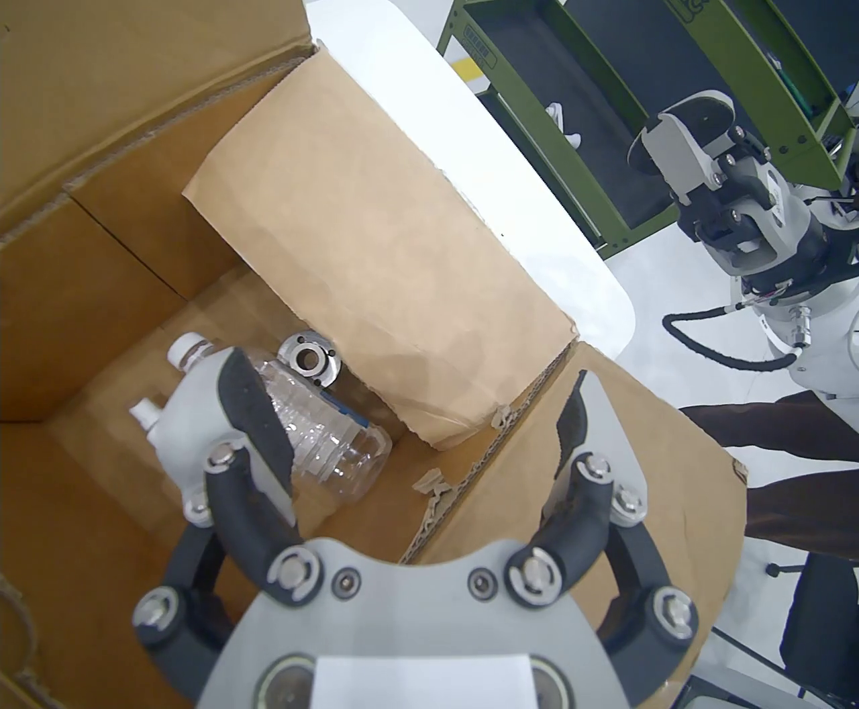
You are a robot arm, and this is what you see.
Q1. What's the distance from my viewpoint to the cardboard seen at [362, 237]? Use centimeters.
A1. 17.9

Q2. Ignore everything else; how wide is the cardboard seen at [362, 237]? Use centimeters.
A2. 11.3

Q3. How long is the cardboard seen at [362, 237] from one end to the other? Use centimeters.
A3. 22.4

